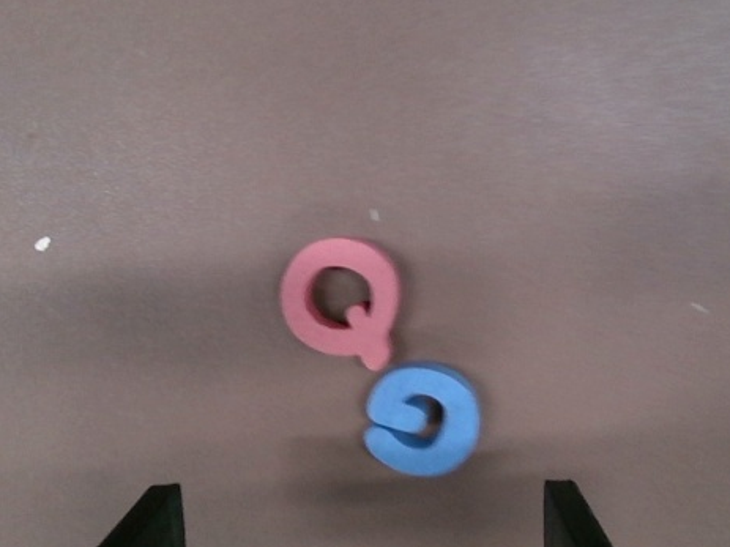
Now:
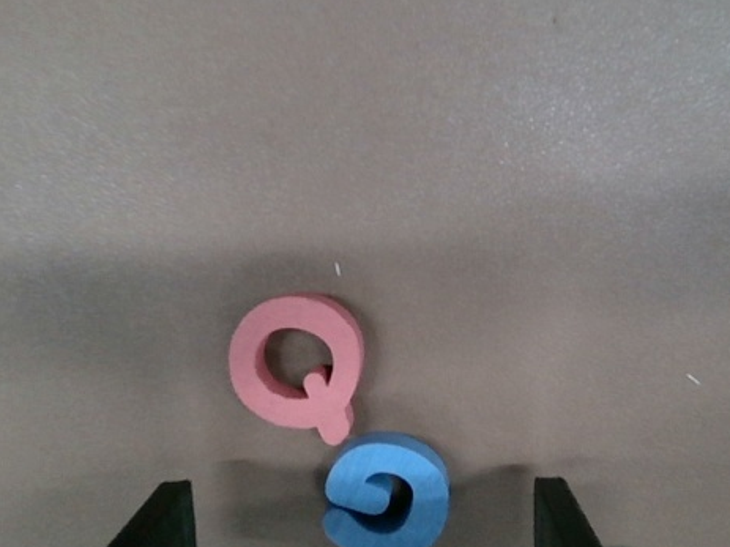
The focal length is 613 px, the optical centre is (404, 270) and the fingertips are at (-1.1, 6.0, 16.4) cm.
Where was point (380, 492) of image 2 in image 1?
[418, 412]
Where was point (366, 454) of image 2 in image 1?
[404, 378]
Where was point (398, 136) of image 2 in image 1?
[425, 95]
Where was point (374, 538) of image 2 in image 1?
[412, 453]
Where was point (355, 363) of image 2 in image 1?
[393, 296]
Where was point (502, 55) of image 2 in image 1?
[516, 19]
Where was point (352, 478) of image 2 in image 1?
[391, 400]
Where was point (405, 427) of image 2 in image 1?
[439, 357]
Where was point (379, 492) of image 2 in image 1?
[416, 413]
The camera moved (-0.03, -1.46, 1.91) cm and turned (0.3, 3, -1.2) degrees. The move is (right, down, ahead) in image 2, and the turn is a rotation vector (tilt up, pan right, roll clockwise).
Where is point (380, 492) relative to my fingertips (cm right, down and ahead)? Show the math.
Same point in image 1: (418, 412)
Lens distortion: small
Without the rotation = (418, 412) rotated by (-0.3, -3, 1.2) degrees = (383, 415)
Shift in y = 415 − 492 = -77 px
Pixels from centre = 415 − 270 = 145 px
Depth = (focal length × move down − pixels from centre × move ahead) ÷ shift = (613 × (-1.46) − 145 × 1.91) ÷ (-77) = (-894.98 − 276.95) ÷ (-77) = -1171.93 ÷ (-77) = 15.2 cm
Right of the camera = (x − centre x) × depth ÷ focal length = (380 − 404) × 15.2 ÷ 613 = -0.6 cm
Down from the camera = (y − centre y) × depth ÷ focal length = (492 − 270) × 15.2 ÷ 613 = 5.5 cm
From the fingertips = (right, down, depth) − fingertips = (-0.6, 5.5, 15.2) − (-1.1, 6.0, 16.4) = (0.5, -0.5, -1.2) cm
Between the fingers? yes
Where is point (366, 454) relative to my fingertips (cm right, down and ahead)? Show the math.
Same point in image 1: (404, 378)
Lens distortion: small
Without the rotation = (404, 378) rotated by (-0.3, -3, 1.2) degrees = (370, 381)
Shift in y = 381 − 454 = -73 px
Pixels from centre = 381 − 270 = 111 px
Depth = (focal length × move down − pixels from centre × move ahead) ÷ shift = (613 × (-1.46) − 111 × 1.91) ÷ (-73) = (-894.98 − 212.01) ÷ (-73) = -1106.99 ÷ (-73) = 15.2 cm
Right of the camera = (x − centre x) × depth ÷ focal length = (366 − 404) × 15.2 ÷ 613 = -0.9 cm
Down from the camera = (y − centre y) × depth ÷ focal length = (454 − 270) × 15.2 ÷ 613 = 4.6 cm
From the fingertips = (right, down, depth) − fingertips = (-0.9, 4.6, 15.2) − (-1.1, 6.0, 16.4) = (0.2, -1.4, -1.2) cm
Between the fingers? maybe
